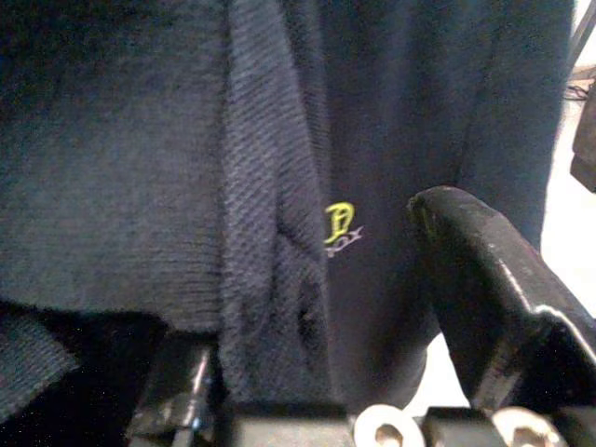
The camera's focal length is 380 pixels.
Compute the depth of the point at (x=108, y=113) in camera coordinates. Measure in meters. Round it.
0.06 meters
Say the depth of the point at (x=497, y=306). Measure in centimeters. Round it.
6 centimeters
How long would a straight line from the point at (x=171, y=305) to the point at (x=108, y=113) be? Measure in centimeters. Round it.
3 centimeters
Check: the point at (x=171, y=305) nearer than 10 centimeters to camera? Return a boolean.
true
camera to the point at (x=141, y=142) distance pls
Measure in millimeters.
63 millimeters
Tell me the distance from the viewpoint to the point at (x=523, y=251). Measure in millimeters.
66 millimeters
